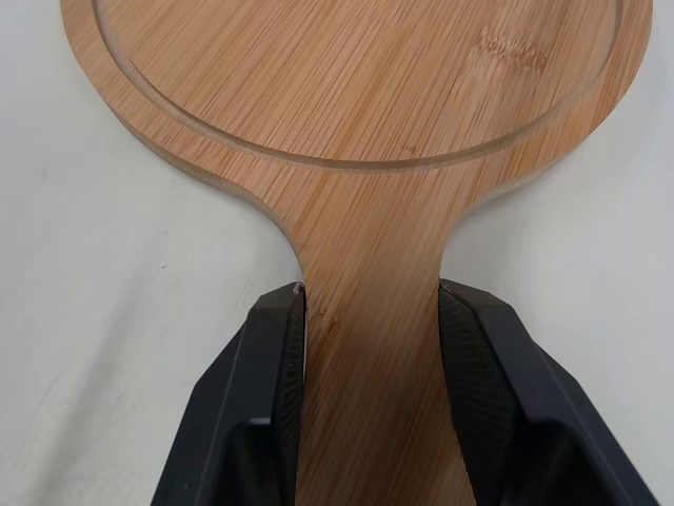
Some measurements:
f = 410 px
The spot at 78,15 has a depth from the camera of 5.0 in.
Along the camera's viewing axis, the spot at 111,192 is 4.9 in out.
The camera's distance to the spot at 145,89 comes out to 4.7 in.
Measured in 3D, the distance from the spot at 111,192 to the spot at 311,42 is 3.0 in.
The distance between the lens and the spot at 131,202 is 4.8 in.
Looking through the camera, the spot at 576,146 is about 4.6 in away.
